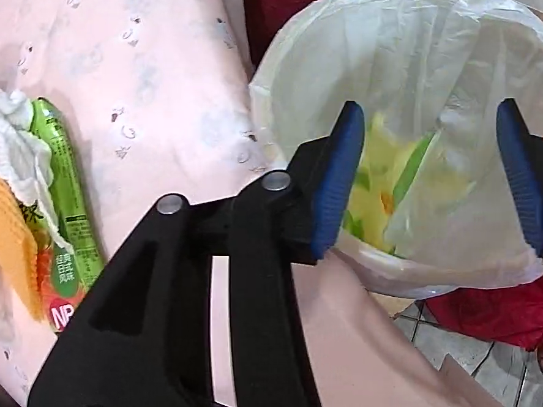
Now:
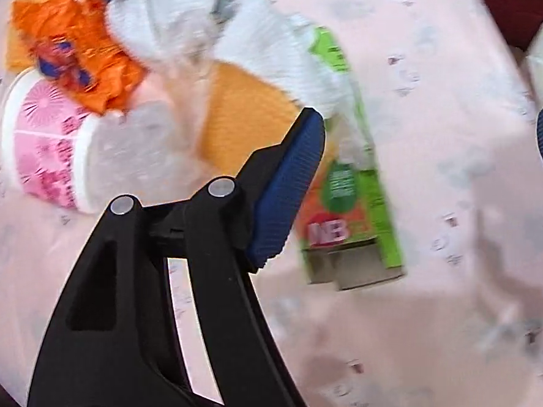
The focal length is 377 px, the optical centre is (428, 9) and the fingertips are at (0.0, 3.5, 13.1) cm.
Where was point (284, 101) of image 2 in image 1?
[2, 191]
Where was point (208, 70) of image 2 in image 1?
out of view
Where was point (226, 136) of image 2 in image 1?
out of view
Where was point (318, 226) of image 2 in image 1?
[56, 311]
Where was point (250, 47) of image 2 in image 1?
out of view
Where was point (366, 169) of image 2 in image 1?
[76, 251]
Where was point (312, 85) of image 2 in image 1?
[13, 172]
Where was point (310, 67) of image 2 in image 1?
[12, 152]
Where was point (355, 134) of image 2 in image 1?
[53, 217]
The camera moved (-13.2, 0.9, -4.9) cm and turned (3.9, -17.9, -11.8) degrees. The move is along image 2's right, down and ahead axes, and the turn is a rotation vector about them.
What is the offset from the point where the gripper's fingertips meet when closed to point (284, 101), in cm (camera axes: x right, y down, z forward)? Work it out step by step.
In image 1: (2, 191)
Lens distortion: too large to triangulate
Depth ≈ 18.7 cm
Right of the camera ≈ -7.7 cm
Down from the camera ≈ 4.9 cm
Offset = (right, down, depth) - fingertips = (-7.7, 4.9, 18.7) - (0.0, 3.5, 13.1) = (-7.7, 1.4, 5.6) cm
If I closed now, would that point be between the fingertips? no
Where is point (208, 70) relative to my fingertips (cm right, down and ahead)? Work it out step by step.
In image 1: out of view, so can't triangulate
Depth ≈ 18.3 cm
Right of the camera ≈ -12.3 cm
Down from the camera ≈ 3.4 cm
Offset = (right, down, depth) - fingertips = (-12.3, 3.4, 18.3) - (0.0, 3.5, 13.1) = (-12.3, -0.1, 5.2) cm
If I closed now, would that point be between the fingertips? no
